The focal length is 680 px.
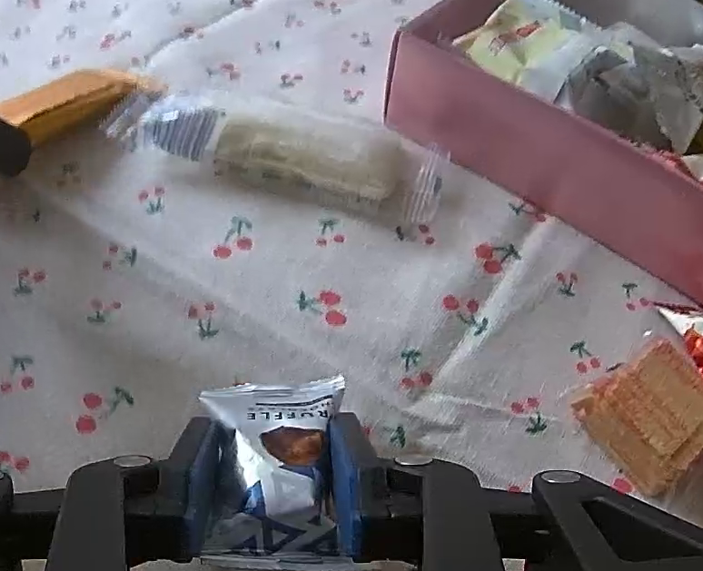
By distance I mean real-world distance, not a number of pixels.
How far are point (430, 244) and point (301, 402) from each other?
0.122m

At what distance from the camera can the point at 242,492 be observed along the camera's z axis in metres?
0.117

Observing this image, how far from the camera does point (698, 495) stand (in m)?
0.188

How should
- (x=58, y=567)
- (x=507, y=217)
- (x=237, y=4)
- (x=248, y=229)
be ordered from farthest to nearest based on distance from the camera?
(x=237, y=4) > (x=507, y=217) > (x=248, y=229) > (x=58, y=567)

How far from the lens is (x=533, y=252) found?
0.247 metres

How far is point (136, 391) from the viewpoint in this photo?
189 mm

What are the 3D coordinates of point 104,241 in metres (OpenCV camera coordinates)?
(-0.086, -0.015, 0.226)

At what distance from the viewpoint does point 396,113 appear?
278 mm

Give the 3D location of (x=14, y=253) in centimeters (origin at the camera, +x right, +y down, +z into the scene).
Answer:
(-11.8, -1.1, 21.8)

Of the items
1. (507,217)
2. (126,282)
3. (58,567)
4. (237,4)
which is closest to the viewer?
(58,567)

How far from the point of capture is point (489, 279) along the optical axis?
235 millimetres

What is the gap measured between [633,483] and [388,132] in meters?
0.173

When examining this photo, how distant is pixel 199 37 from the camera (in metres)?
0.326

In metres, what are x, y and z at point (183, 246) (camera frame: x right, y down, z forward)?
(-0.058, -0.013, 0.228)

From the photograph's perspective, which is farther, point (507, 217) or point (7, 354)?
point (507, 217)

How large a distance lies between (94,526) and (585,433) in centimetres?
16.7

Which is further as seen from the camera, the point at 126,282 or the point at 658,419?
the point at 126,282

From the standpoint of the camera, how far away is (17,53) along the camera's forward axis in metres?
0.308

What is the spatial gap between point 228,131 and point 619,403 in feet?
0.545

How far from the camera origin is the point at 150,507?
88 millimetres

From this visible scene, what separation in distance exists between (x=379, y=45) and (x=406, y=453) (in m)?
0.227

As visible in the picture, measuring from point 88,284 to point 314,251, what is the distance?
0.078 m

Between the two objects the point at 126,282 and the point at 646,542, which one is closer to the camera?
the point at 646,542
